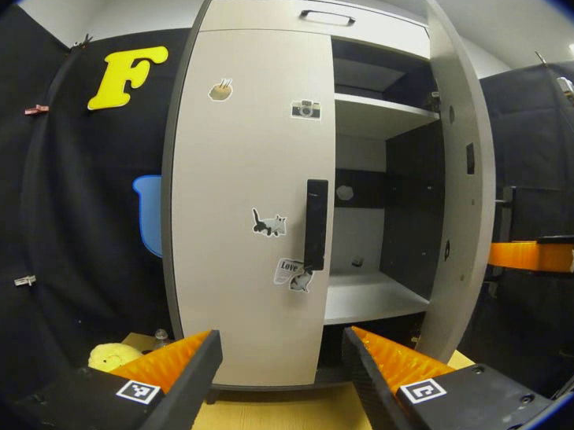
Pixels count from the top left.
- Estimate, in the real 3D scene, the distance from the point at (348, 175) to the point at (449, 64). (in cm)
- 43.7 cm
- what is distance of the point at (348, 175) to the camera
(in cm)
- 68.3 cm
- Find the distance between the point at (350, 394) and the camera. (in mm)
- 483 mm
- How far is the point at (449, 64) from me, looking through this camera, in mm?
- 319 mm
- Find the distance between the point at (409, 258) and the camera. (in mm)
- 560 mm
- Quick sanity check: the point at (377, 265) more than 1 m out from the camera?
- Nope
